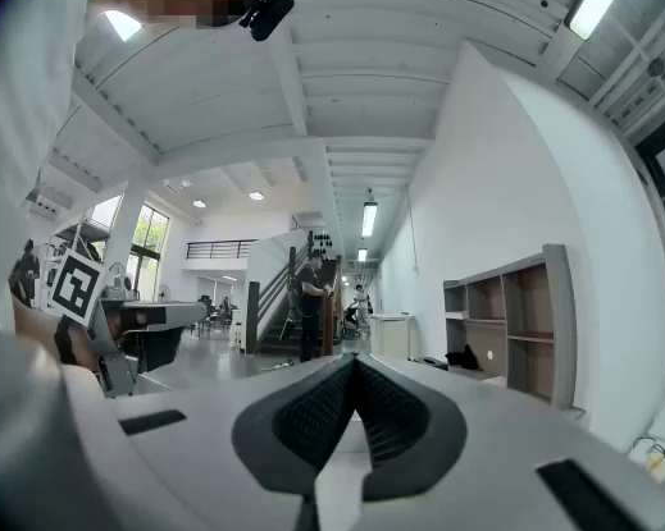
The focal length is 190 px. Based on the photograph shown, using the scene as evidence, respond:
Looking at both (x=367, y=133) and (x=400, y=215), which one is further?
(x=400, y=215)

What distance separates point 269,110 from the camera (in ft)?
5.32

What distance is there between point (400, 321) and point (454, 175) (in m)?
1.69

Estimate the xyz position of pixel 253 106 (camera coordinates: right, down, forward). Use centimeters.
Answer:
(-83.4, -157.1, 157.2)

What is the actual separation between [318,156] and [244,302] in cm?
300.0

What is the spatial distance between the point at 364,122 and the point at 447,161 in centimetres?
92.1

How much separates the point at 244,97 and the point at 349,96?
101.0 centimetres

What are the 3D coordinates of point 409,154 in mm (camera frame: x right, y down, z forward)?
(913, -1374, 2058)

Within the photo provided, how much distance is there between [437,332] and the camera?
5.542 ft

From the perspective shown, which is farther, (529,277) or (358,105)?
(358,105)

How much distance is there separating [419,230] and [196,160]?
2.92 m

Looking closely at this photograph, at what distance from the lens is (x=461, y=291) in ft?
3.97

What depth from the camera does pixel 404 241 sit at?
305.4 centimetres

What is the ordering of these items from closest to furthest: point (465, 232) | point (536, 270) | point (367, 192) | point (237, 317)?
point (536, 270), point (465, 232), point (367, 192), point (237, 317)

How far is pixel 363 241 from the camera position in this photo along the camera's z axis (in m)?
4.65

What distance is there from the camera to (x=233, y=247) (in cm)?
489.6

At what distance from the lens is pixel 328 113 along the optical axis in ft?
5.31

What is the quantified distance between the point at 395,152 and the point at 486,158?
143.2 centimetres

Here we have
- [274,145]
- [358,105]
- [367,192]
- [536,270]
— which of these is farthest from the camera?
[367,192]

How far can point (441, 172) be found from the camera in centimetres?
150.6

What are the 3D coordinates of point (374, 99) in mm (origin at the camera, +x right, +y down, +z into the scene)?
(346, -1526, 1417)

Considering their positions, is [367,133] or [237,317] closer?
[367,133]

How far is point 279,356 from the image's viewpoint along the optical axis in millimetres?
3325
